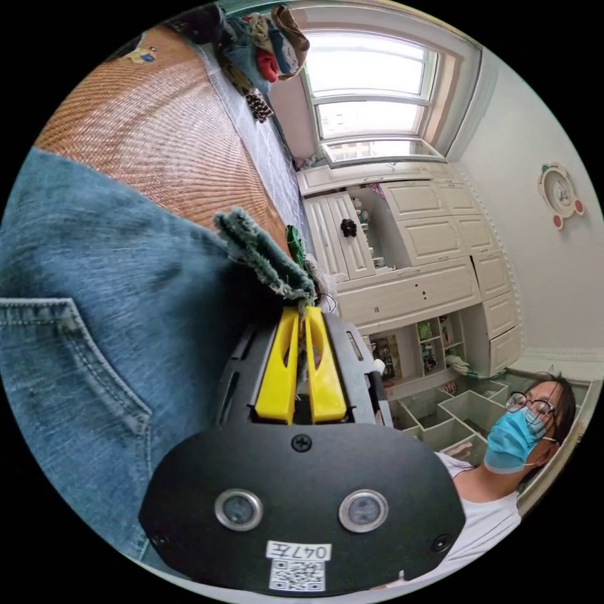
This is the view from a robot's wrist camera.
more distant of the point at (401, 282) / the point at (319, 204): point at (319, 204)
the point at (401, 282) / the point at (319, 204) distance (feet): 5.7
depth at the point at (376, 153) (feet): 7.8
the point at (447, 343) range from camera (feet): 8.7
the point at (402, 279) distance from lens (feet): 7.3
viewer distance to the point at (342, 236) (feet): 8.1
